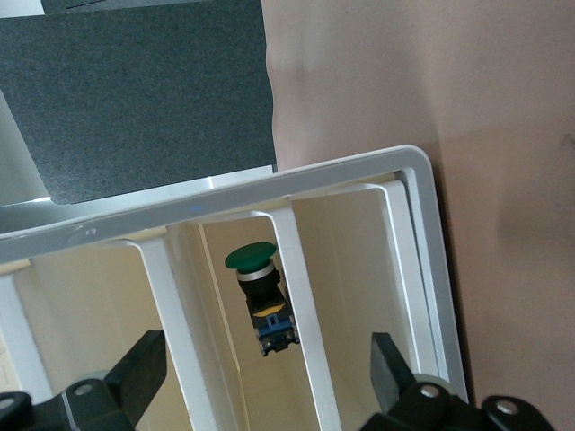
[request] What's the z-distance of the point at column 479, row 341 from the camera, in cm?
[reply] The depth is 19.4 centimeters.
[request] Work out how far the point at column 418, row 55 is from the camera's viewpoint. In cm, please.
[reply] 19.2 centimeters, roughly.
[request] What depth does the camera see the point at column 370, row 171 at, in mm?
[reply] Around 184 millimeters.
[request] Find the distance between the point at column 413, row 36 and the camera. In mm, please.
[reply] It's about 192 millimeters away.
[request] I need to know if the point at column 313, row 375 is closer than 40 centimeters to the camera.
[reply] Yes.
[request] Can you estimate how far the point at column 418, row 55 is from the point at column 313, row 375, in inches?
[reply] The distance is about 7.4 inches.
